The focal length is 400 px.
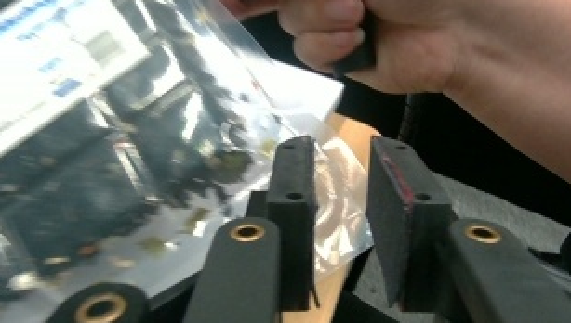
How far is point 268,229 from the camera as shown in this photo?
0.235 ft

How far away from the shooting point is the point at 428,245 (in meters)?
0.076

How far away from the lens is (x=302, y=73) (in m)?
0.376

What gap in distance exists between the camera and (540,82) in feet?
0.579

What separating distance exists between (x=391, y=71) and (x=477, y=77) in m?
0.039

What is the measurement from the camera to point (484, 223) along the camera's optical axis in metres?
0.071

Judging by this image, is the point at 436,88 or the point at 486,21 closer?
the point at 486,21

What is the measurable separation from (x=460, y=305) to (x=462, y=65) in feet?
0.471

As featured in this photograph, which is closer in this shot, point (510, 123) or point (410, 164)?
point (410, 164)

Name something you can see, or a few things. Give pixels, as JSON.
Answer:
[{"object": "labelled bag", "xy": [45, 112]}]

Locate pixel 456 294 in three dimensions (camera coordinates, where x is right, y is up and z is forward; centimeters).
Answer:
(2.9, -2.2, 6.7)

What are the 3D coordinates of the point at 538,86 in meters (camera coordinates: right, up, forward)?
(0.115, 0.034, 0.177)

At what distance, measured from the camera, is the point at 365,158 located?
1.073ft

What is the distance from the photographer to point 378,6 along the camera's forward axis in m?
0.170

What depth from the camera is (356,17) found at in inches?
6.78
